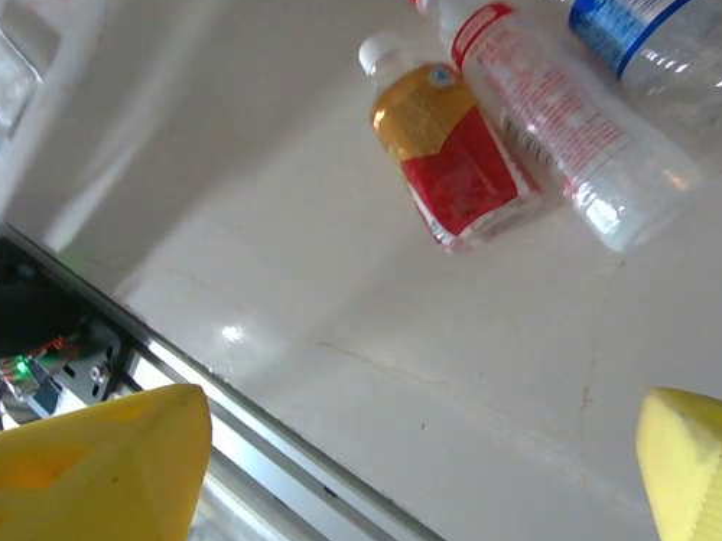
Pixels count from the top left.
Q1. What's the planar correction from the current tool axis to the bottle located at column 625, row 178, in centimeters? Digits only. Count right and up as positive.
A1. (8.9, -2.6)

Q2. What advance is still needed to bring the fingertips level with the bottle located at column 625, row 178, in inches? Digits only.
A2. 6.3

